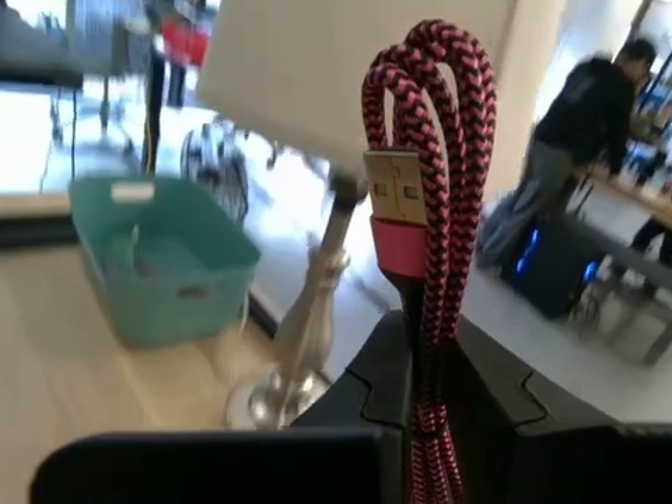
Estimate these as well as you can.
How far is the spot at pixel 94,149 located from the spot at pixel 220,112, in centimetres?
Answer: approximately 308 centimetres
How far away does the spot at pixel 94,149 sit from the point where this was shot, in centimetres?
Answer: approximately 297 centimetres
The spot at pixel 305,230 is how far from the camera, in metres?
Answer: approximately 2.99 metres
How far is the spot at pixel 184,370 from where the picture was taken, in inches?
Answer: approximately 23 inches
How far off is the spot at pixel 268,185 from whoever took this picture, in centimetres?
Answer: approximately 339 centimetres
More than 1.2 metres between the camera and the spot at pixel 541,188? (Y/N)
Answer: Y
